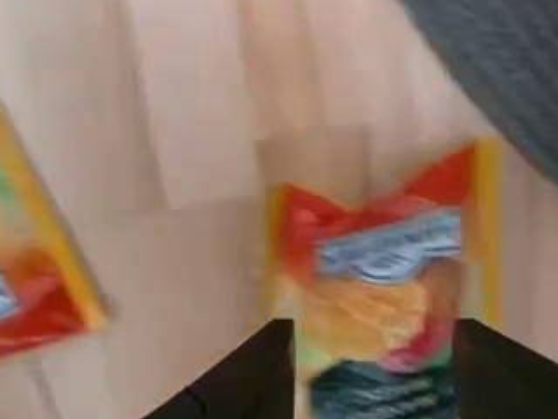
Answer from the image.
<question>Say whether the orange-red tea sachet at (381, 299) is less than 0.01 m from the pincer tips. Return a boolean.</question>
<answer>False</answer>
